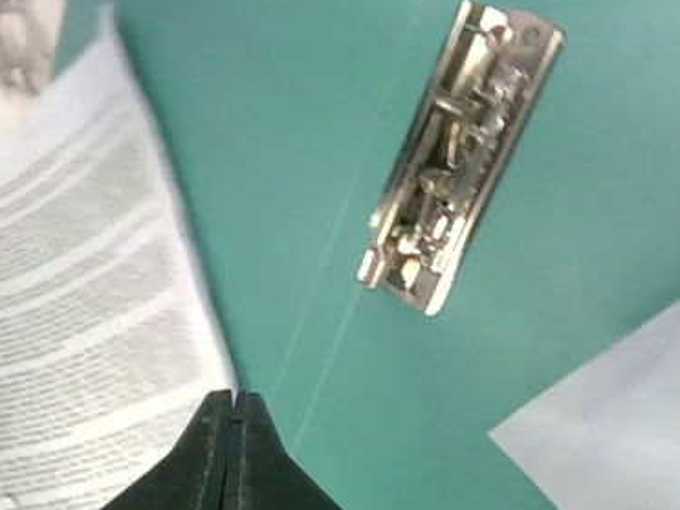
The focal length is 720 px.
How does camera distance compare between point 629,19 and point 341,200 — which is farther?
point 341,200

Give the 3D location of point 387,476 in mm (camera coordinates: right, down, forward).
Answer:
(18, 83, 268)

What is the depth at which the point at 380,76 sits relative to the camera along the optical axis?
26.6 cm

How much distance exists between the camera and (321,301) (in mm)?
287

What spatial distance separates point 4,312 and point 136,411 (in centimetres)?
13.7

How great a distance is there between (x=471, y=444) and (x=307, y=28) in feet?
0.553

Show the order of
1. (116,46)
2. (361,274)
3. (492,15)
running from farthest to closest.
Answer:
(116,46), (361,274), (492,15)

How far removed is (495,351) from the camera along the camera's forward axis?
23.9 centimetres

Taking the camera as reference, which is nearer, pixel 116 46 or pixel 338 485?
pixel 338 485

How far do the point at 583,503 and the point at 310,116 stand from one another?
16.9cm

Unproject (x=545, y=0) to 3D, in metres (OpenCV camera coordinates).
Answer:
(0.060, -0.075, 0.227)

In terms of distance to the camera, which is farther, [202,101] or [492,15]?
[202,101]

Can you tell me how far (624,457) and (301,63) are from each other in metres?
0.183

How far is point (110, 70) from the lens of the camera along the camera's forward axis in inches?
14.69

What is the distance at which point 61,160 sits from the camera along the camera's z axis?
1.324ft

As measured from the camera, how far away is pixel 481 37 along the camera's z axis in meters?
0.239

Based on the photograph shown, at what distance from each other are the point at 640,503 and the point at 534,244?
0.081 metres

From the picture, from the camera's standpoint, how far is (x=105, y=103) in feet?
1.236

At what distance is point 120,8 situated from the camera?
0.368 m

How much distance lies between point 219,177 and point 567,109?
0.157m

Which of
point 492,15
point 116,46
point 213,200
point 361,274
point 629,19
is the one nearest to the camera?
point 629,19

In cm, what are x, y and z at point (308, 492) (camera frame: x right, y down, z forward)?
(-0.4, 3.0, 9.0)

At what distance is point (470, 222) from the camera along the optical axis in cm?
24.2
